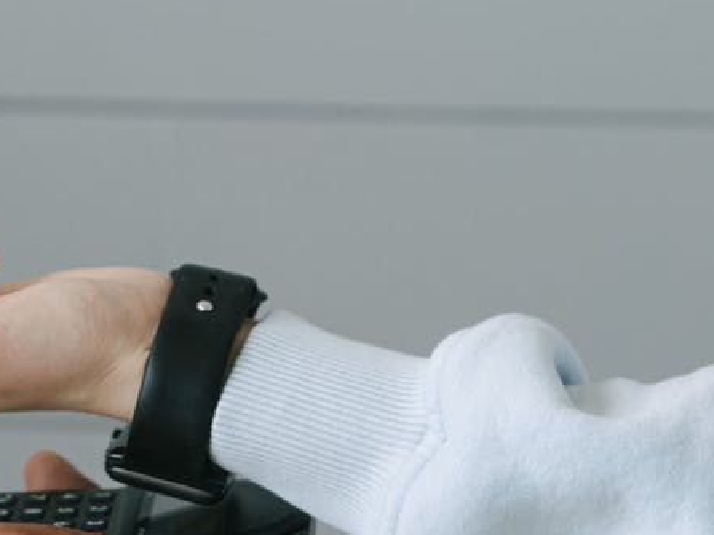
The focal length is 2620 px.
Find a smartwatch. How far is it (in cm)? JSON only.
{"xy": [184, 388], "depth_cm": 84.3}
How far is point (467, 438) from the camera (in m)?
0.78
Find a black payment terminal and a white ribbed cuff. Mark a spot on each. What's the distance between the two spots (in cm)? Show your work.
Black payment terminal: at (179, 534), depth ≈ 89.3 cm
White ribbed cuff: at (323, 422), depth ≈ 82.5 cm
Offset in the image plane ≈ 5.7 cm
Depth offset = 89.3 - 82.5 = 6.8 cm
Straight-line distance = sqrt(offset in the image plane^2 + depth offset^2) = sqrt(5.7^2 + 6.8^2) = 8.9 cm
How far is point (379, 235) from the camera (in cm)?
119.2
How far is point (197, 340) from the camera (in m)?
0.85
